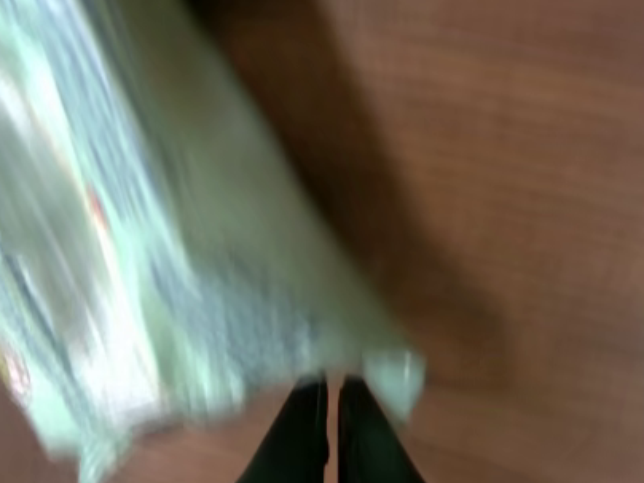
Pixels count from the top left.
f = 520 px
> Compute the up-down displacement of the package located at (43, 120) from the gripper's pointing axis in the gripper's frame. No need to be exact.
Up 0.05 m.
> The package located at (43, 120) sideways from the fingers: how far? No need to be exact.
Left 0.04 m.
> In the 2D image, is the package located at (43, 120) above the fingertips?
Yes.
